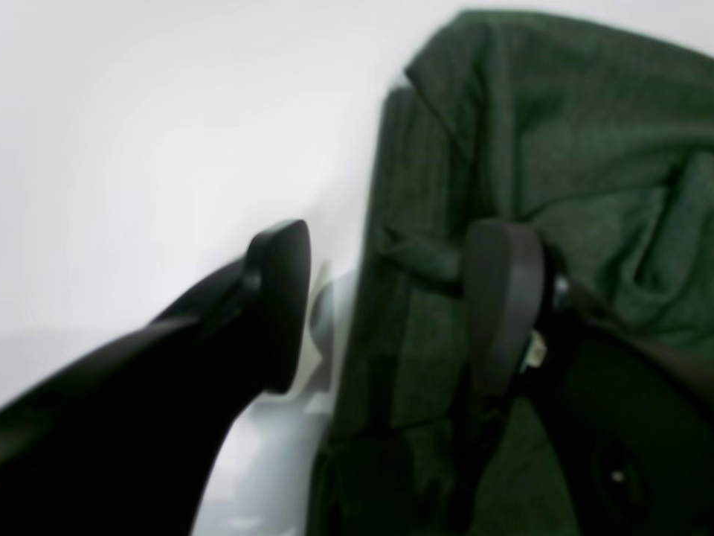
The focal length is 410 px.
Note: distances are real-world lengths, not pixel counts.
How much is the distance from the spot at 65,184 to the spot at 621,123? 8.5 inches
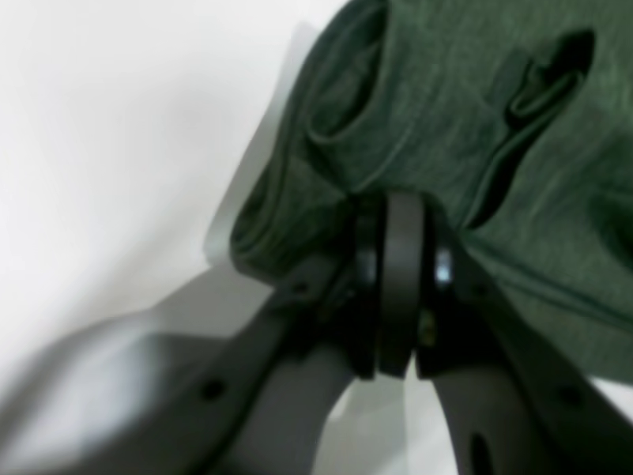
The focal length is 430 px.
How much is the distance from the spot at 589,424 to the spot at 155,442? 2.3 inches
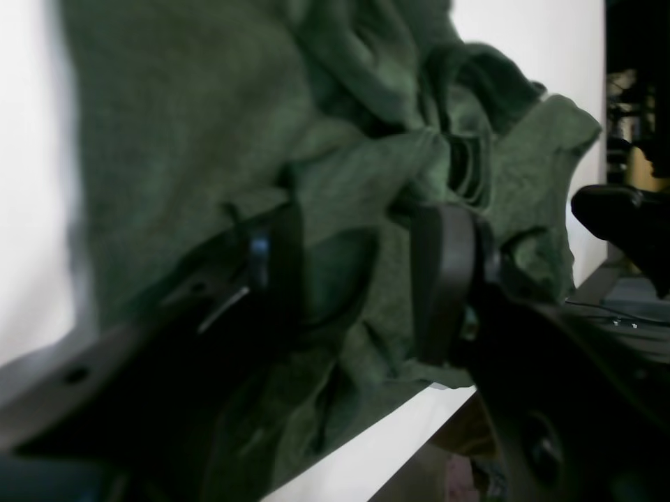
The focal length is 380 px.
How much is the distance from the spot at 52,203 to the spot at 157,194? 0.9 inches
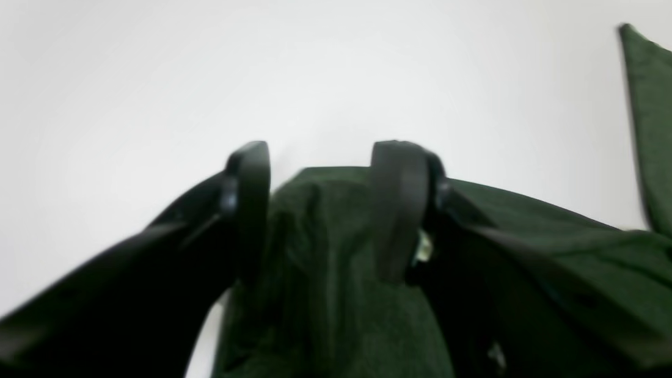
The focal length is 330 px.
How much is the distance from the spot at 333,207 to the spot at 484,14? 8.8 inches
